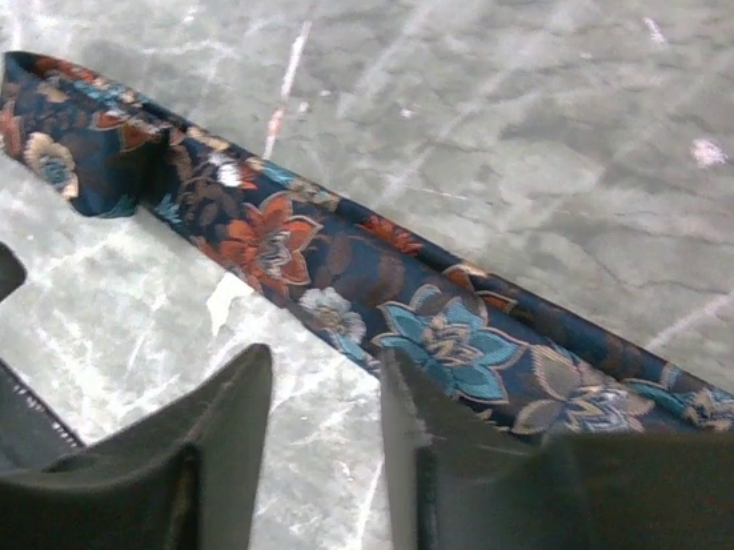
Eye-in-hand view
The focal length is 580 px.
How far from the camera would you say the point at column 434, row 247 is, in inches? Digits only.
6.4
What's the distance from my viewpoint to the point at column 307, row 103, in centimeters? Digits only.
18.2
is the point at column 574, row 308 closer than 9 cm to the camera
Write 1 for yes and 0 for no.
0
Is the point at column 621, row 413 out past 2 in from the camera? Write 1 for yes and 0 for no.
1
